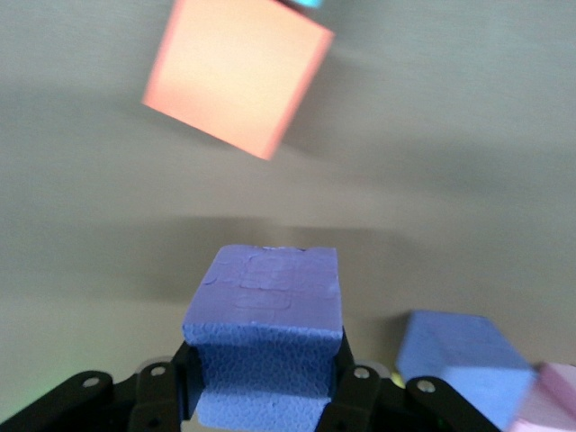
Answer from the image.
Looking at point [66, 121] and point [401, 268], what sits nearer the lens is point [66, 121].
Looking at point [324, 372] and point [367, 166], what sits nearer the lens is point [324, 372].
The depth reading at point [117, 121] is 21.4 centimetres.
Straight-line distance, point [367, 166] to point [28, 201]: 22.8 centimetres.
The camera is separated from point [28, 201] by 23.1 centimetres.
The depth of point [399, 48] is 20.2 centimetres.
